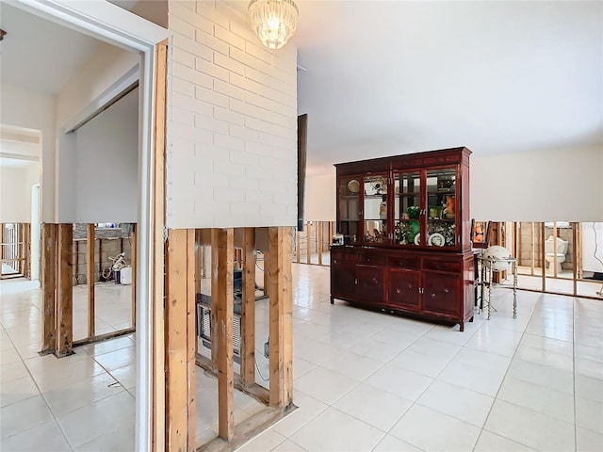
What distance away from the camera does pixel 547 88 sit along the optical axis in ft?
9.82

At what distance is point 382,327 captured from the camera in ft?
13.4

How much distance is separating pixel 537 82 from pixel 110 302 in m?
6.55

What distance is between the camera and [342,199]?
17.0 ft

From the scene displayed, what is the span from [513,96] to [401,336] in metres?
2.88

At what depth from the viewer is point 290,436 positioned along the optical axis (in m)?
2.01

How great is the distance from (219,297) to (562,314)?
5.23 metres

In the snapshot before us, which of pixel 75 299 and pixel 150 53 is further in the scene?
pixel 75 299

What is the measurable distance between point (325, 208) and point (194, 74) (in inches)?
275

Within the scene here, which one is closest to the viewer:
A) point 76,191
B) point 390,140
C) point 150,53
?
point 150,53

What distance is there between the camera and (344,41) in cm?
226

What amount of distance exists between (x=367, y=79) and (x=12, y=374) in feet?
13.9

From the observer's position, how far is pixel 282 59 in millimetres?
2283

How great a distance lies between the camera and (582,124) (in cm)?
412

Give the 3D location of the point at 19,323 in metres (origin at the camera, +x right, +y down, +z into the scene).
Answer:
(-3.82, 1.32, 4.23)

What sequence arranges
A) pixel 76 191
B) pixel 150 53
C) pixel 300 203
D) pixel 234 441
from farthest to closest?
1. pixel 76 191
2. pixel 300 203
3. pixel 234 441
4. pixel 150 53

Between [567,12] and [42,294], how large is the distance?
16.7 feet

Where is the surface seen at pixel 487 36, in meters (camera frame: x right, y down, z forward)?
(1.29, -1.32, 2.17)

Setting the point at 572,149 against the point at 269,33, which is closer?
the point at 269,33

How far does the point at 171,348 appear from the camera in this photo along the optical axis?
171 centimetres

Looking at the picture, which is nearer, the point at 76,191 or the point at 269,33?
the point at 269,33

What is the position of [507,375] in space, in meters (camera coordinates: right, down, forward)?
(1.85, 1.34, 2.81)

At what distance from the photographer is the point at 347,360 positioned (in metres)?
3.13
